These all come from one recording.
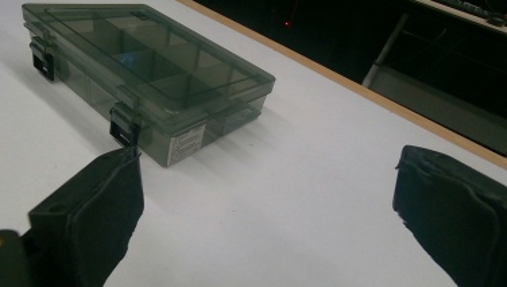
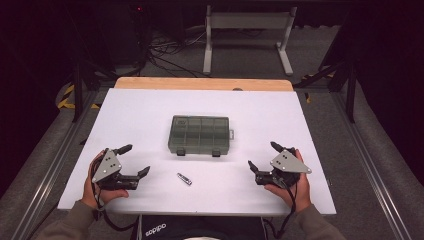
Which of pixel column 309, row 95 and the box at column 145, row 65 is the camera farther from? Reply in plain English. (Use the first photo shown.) Between pixel column 309, row 95 and the box at column 145, row 65, the greater distance from the camera belongs to pixel column 309, row 95.
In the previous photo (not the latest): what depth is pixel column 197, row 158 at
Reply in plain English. Pixel column 197, row 158 sits 23.4 cm from the camera.
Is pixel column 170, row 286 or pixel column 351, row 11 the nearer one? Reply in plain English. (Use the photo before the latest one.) Of pixel column 170, row 286 and pixel column 351, row 11, the one in front from the camera's view is pixel column 170, row 286.
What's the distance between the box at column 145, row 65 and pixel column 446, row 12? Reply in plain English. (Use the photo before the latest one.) The real-world distance between the box at column 145, row 65 and pixel column 446, row 12 is approximately 105.9 cm.
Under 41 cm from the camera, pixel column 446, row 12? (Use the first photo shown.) no
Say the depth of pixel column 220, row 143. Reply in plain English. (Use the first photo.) The depth at pixel column 220, row 143 is 25.6 cm.
